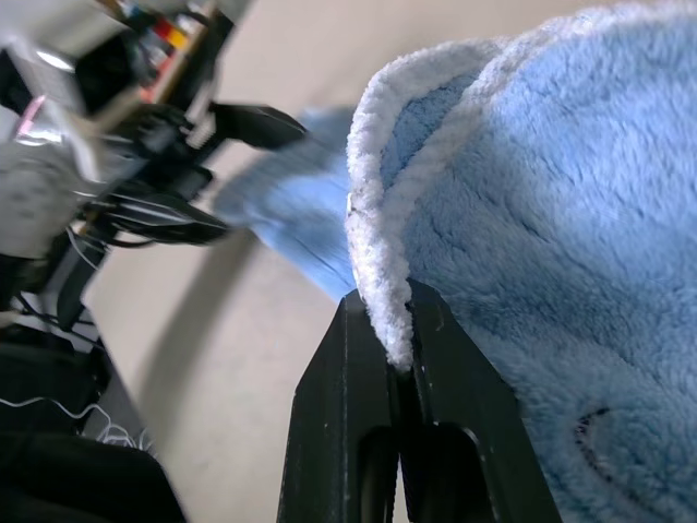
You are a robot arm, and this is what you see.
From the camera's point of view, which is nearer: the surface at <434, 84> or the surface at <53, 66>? surface at <434, 84>
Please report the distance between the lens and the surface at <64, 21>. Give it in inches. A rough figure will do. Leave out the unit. 8
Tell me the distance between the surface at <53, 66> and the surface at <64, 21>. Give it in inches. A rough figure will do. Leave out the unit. 1
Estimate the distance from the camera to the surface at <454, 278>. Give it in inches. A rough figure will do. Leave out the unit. 4
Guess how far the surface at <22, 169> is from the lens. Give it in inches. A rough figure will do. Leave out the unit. 9
